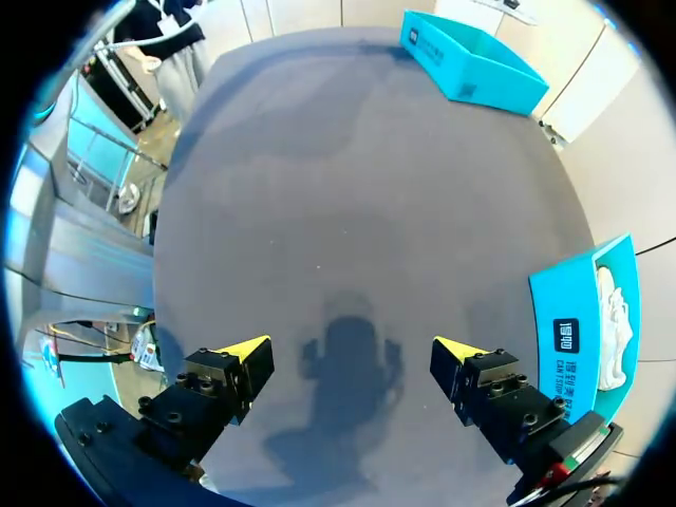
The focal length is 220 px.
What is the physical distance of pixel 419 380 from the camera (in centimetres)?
25.8

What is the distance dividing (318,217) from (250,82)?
456 millimetres

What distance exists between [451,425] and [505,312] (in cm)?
19.2

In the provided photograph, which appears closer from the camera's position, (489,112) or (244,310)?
(244,310)

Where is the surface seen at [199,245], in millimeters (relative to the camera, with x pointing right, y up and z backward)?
(-245, 23, -295)

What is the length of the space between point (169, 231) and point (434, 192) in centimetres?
46.1

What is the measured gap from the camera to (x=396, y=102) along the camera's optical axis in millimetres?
365

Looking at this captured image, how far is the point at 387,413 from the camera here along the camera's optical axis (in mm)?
248

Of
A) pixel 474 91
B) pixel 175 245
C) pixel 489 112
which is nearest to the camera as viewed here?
pixel 175 245

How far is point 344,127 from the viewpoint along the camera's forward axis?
1.132 feet

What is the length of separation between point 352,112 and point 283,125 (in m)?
0.131

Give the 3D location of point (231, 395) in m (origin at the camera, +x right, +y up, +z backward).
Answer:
(-0.046, -0.051, -0.064)

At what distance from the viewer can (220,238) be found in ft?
0.977

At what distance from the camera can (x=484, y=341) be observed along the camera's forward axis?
26.9 centimetres

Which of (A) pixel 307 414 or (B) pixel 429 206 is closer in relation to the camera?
(A) pixel 307 414

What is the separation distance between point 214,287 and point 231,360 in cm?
26.0

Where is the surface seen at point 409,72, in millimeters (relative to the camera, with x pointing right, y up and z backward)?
(143, 473, -399)

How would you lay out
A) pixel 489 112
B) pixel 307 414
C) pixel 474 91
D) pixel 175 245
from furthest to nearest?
pixel 489 112 > pixel 474 91 > pixel 175 245 > pixel 307 414

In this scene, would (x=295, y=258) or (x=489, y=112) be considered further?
(x=489, y=112)

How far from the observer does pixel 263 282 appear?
0.285 m

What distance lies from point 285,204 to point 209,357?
0.272 m

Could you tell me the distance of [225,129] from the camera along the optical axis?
0.350 metres

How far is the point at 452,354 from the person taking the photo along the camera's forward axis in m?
0.088
